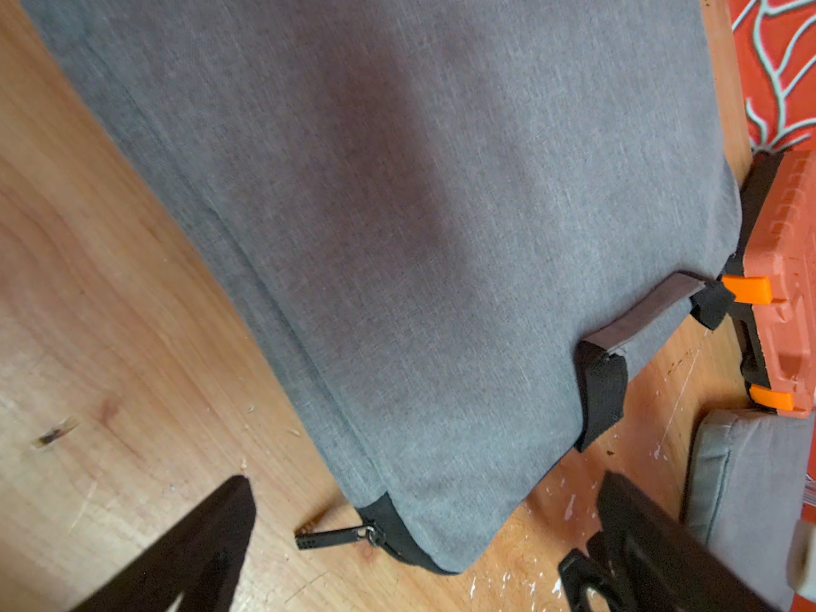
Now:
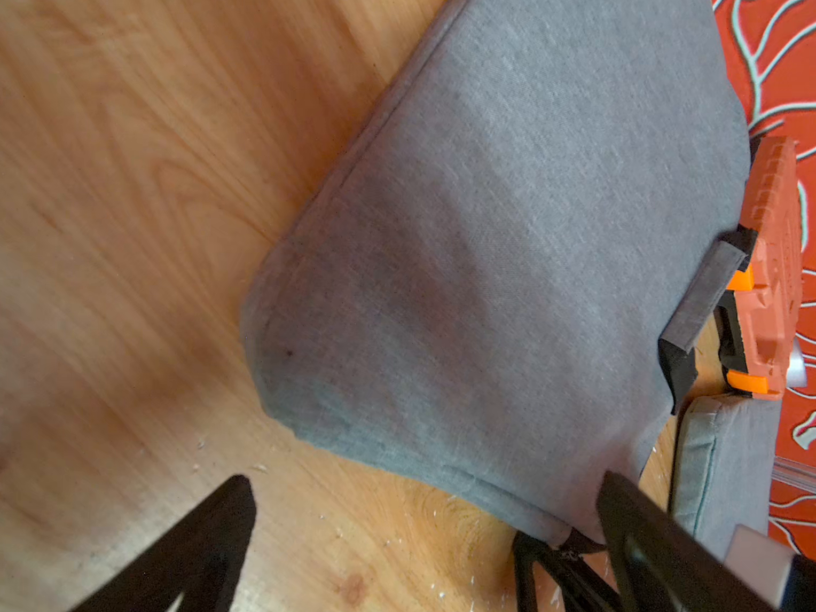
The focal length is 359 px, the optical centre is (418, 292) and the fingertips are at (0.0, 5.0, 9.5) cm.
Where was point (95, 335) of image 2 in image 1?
[179, 318]
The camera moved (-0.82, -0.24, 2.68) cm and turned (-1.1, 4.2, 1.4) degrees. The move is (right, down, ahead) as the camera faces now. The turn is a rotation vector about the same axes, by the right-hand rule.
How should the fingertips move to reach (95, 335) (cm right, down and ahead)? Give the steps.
Match in image 1: (179, 318)
Lens distortion: small
Corrected for the turn = (179, 318) rotated by (1.1, -4.2, -1.4) degrees = (140, 319)
Disparity in x = 140 - 95 = 45 px
Pixels from centre = 140 - 418 = -278 px
Depth = (focal length * move right - pixels from centre * move ahead) / disparity = (359 * (-0.82) - (-278) * 2.68) / 45 = (-294.38 - (-745.04)) / 45 = 450.66 / 45 = 10.0 cm
Right of the camera = (x - centre x) * depth / focal length = (95 - 418) * 10.0 / 359 = -9.0 cm
Down from the camera = (y - centre y) * depth / focal length = (335 - 292) * 10.0 / 359 = 1.2 cm
From the fingertips = (right, down, depth) - fingertips = (-9.0, 1.2, 10.0) - (0.0, 5.0, 9.5) = (-9.0, -3.8, 0.5) cm
Would the fingertips close on that exact spot? no
